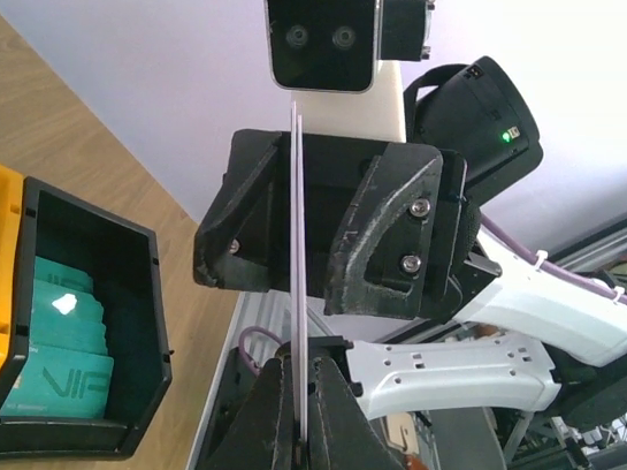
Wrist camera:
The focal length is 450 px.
(1) Work out how far the point at 246,82 is from the camera's viewpoint. Answer in cm. Round it. Number only.
Solution: 59
(2) What distance separates the point at 337,157 from the point at 542,118? Answer in cm. Round it. Number only.
Solution: 52
(3) Does the point at 337,157 fall at a range of less than 10 centimetres from the camera? True or false?
Solution: false
(4) closest to cam between the point at 594,393 and the point at 255,332?
Solution: point at 594,393
